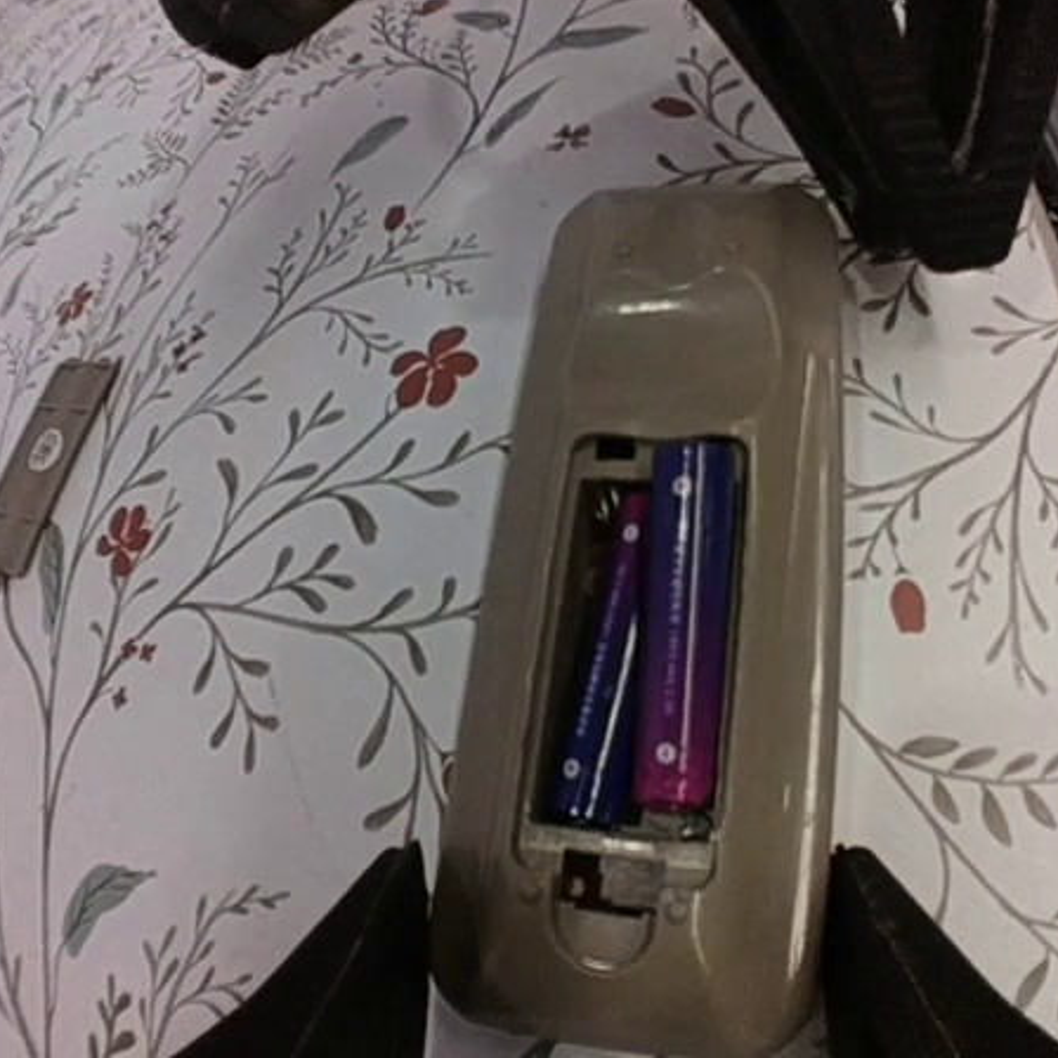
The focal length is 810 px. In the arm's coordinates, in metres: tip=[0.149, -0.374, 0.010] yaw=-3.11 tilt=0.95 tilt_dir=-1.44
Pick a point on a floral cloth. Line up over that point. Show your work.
Floral cloth: at (149, 752)
Spot straight below the gripper: (626, 887)
Offset right in the image ≈ -0.087 m
Offset up in the image ≈ 0.017 m
Image right, in the arm's axes = (cos(yaw), sin(yaw)) = (cos(-3.11), sin(-3.11)) = (-1.000, -0.032)
Image up, in the arm's axes = (-sin(yaw), cos(yaw)) = (0.032, -1.000)
Move = offset right · image right + offset up · image up = -0.087 · (-1.000, -0.032) + 0.017 · (0.032, -1.000) = (0.088, -0.014) m
Target = tip + move = (0.149, -0.374) + (0.088, -0.014) = (0.237, -0.388) m
Length of the move = √(0.088² + (-0.014)²) = 0.089 m
Already lined up (within 0.02 m)? 0.089 ≥ 0.02, so no
